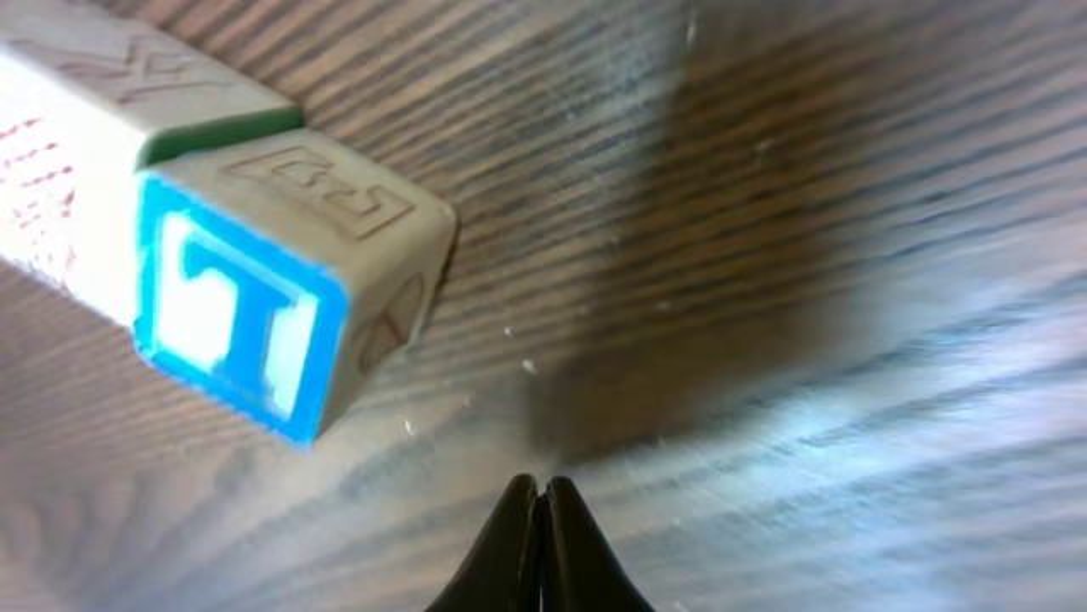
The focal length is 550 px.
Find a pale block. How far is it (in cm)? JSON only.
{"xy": [296, 240], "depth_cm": 6.8}
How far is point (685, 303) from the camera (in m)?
0.083
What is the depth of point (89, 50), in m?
0.076
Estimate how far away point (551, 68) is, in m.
0.075
